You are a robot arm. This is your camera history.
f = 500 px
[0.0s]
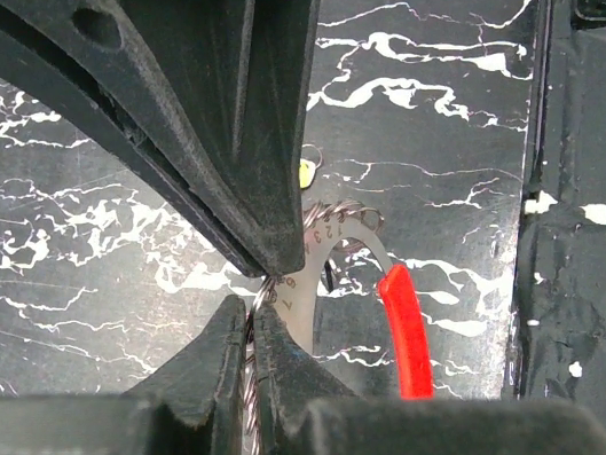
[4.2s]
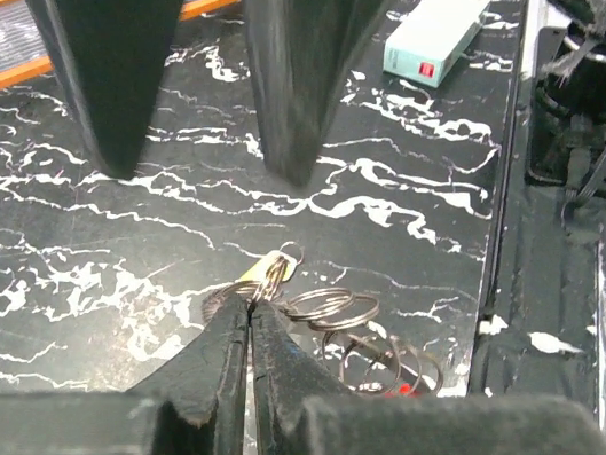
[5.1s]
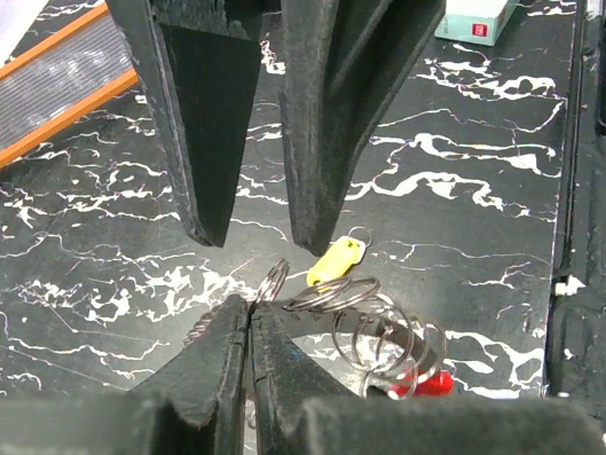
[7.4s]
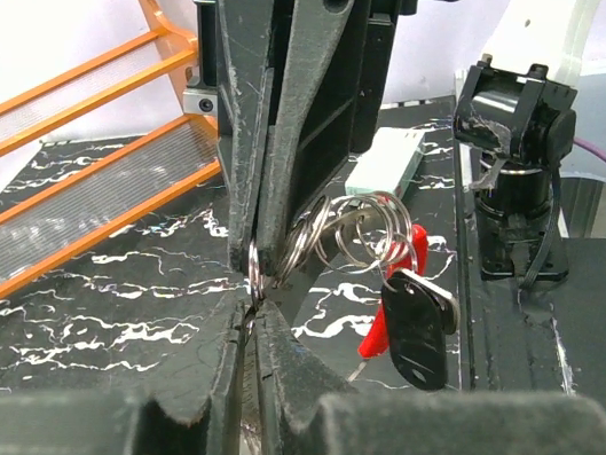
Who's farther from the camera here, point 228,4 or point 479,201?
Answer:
point 479,201
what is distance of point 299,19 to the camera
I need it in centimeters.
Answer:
14.2
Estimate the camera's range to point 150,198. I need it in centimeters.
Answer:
63.1
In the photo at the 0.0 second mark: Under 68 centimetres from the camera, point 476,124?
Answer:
Yes.
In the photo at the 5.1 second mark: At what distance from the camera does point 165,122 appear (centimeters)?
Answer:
11.5
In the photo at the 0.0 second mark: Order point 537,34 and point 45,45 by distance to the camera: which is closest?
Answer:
point 45,45
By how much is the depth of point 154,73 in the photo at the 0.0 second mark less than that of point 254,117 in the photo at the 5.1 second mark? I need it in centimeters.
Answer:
39.4
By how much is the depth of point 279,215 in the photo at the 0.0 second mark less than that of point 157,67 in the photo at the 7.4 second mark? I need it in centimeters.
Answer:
46.5
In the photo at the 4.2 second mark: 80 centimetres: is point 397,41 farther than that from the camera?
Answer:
No.
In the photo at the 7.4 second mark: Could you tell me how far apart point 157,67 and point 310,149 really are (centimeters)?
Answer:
49.5
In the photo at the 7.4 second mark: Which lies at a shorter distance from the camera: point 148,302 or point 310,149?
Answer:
point 310,149
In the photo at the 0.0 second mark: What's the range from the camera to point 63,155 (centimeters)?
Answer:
37.6
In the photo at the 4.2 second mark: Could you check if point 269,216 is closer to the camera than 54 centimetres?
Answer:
Yes.
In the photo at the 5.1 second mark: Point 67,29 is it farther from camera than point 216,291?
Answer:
Yes.
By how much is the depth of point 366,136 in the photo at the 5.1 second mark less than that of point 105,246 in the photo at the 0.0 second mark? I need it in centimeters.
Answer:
21.3
